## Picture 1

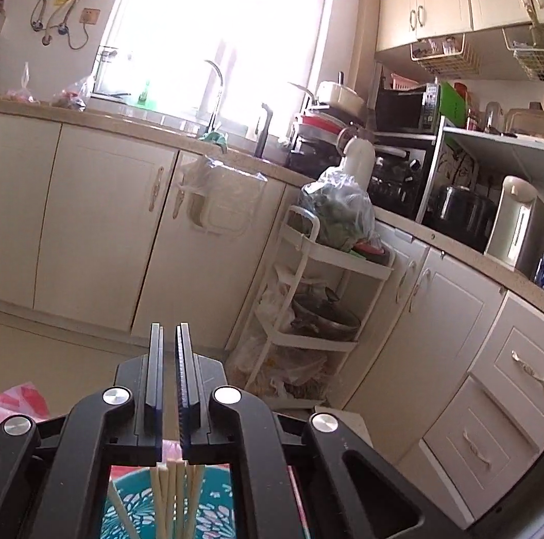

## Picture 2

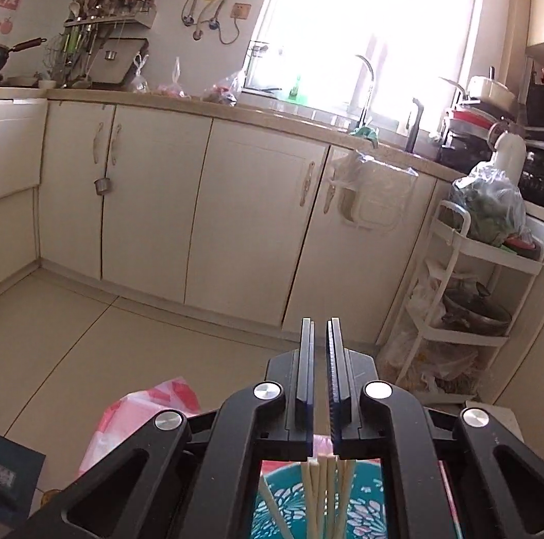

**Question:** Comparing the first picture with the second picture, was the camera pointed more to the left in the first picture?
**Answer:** No

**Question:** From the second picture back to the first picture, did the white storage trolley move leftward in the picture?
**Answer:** Yes

